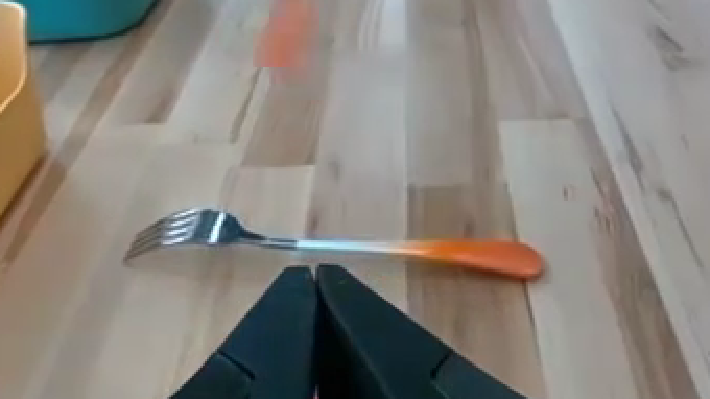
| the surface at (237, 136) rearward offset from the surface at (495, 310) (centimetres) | 10 |
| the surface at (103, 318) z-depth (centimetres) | 27 |
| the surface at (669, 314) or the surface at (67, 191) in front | surface at (669, 314) |
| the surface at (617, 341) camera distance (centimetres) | 25 |
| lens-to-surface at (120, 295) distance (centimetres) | 28 |
